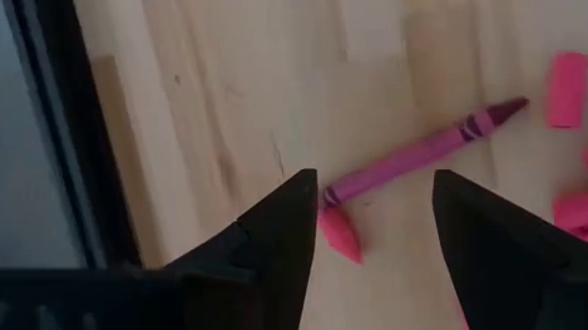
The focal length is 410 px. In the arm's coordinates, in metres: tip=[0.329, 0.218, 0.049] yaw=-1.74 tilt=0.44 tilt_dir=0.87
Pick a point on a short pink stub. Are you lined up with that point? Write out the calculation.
Short pink stub: at (567, 89)
Going straight down, the gripper lands at: (419, 154)
Gap right in the picture: about 0.048 m
Gap up in the picture: about 0.024 m
Picture right, in the arm's axes = (cos(yaw), sin(yaw)) = (cos(-1.74), sin(-1.74)) = (-0.168, -0.986)
Picture up, in the arm's axes = (-sin(yaw), cos(yaw)) = (0.986, -0.168)
Move = gap right * picture right + gap up * picture up = 0.048 * (-0.168, -0.986) + 0.024 * (0.986, -0.168) = (0.016, -0.051) m
Target = tip + move = (0.329, 0.218) + (0.016, -0.051) = (0.345, 0.167) m
Distance to move = sqrt(0.016^2 + (-0.051)^2) = 0.053 m
Lined up (within 0.02 m)? 0.053 >= 0.02, so no
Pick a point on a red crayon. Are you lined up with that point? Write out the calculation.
Red crayon: at (473, 128)
Going straight down, the gripper lands at: (419, 154)
Gap right in the picture: about 0.019 m
Gap up in the picture: about 0.010 m
Picture right, in the arm's axes = (cos(yaw), sin(yaw)) = (cos(-1.74), sin(-1.74)) = (-0.168, -0.986)
Picture up, in the arm's axes = (-sin(yaw), cos(yaw)) = (0.986, -0.168)
Move = gap right * picture right + gap up * picture up = 0.019 * (-0.168, -0.986) + 0.010 * (0.986, -0.168) = (0.007, -0.020) m
Target = tip + move = (0.329, 0.218) + (0.007, -0.020) = (0.336, 0.198) m
Distance to move = sqrt(0.007^2 + (-0.020)^2) = 0.021 m
Lined up (within 0.02 m)? 0.021 >= 0.02, so no
